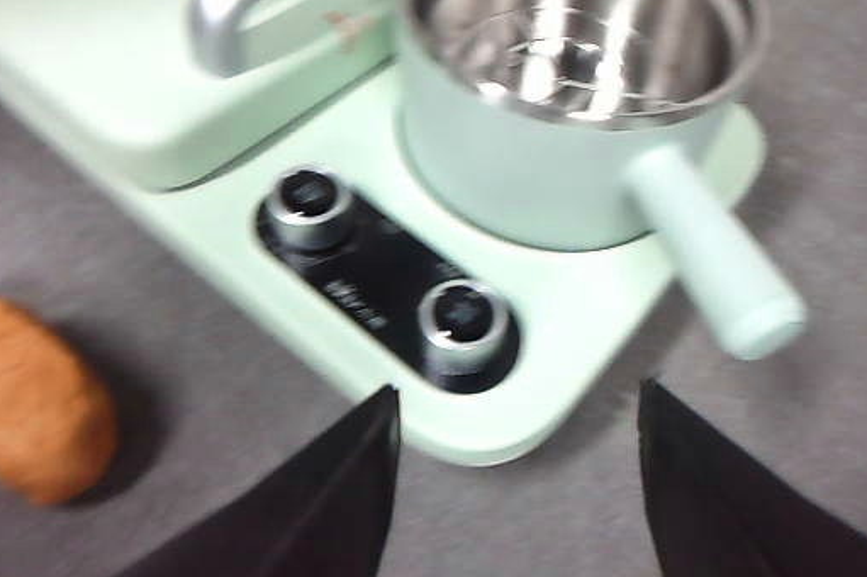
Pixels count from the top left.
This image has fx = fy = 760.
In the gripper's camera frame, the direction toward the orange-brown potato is down.
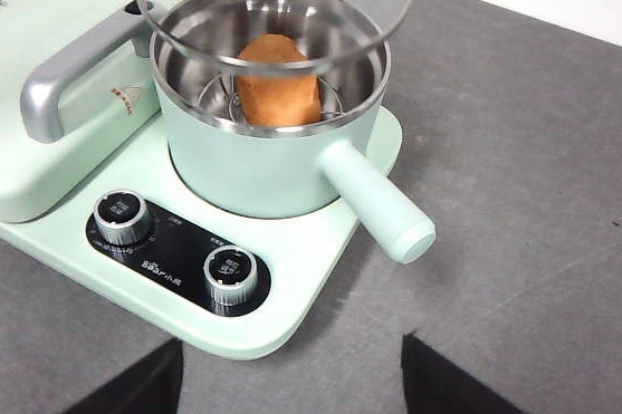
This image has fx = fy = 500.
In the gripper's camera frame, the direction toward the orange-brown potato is up.
